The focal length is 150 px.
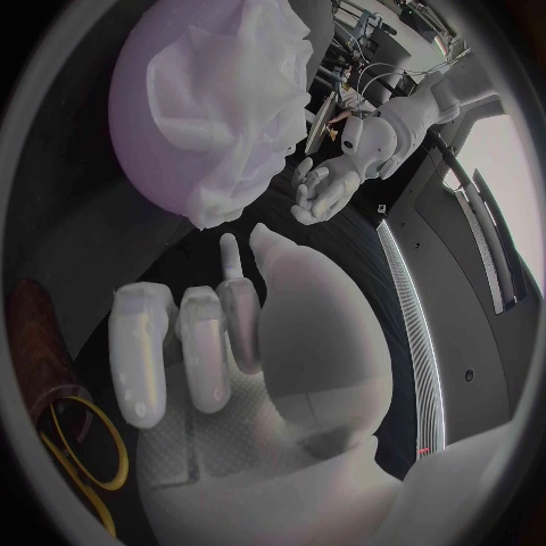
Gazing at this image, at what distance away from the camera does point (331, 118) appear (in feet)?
4.575

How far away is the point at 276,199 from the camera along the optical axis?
1.183 meters

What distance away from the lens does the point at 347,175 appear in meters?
0.212

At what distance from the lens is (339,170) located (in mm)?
223

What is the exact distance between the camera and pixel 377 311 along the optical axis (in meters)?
0.942

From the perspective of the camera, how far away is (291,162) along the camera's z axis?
6.338ft
